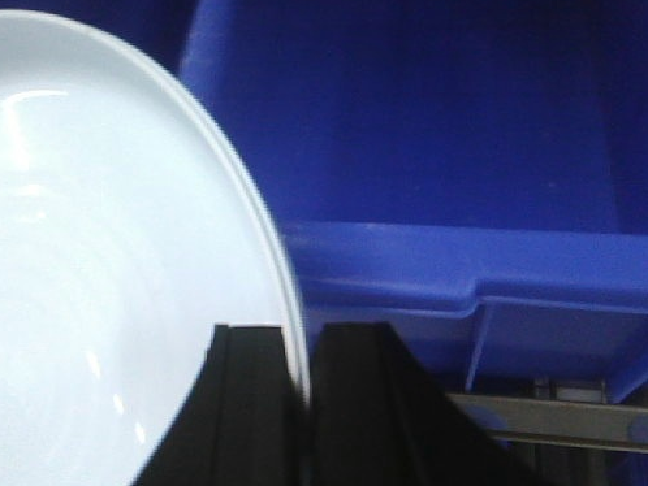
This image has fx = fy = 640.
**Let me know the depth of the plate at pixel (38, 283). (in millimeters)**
152 millimeters

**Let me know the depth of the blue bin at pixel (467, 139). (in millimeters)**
422 millimeters

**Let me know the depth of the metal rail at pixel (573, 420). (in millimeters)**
328 millimeters

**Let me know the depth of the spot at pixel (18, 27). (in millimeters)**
143 millimeters

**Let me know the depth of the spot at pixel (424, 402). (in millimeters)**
90 millimeters

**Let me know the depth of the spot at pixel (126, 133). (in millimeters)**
141 millimeters

